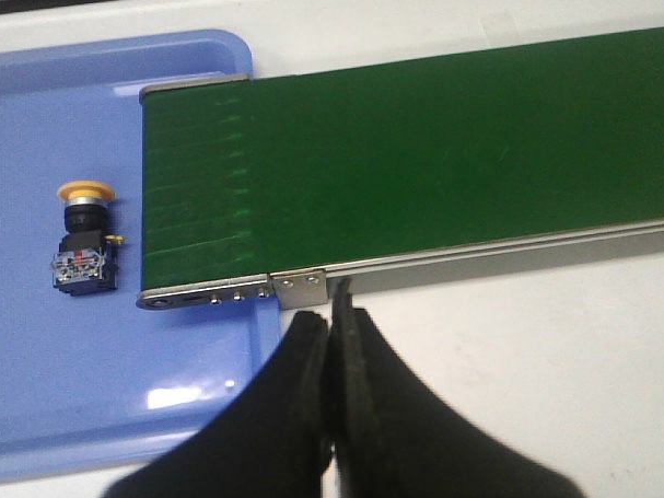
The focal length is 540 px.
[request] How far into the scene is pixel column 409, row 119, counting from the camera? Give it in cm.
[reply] 35.9 cm.
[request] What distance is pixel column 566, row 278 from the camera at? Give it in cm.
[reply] 38.5 cm.
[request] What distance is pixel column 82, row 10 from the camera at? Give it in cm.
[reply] 48.8 cm.
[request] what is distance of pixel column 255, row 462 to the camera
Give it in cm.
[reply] 6.3 cm.
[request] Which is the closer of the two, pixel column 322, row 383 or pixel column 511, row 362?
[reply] Pixel column 322, row 383.
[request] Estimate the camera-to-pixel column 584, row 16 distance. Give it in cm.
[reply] 47.8 cm.
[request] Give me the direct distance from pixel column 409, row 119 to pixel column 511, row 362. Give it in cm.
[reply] 17.5 cm.
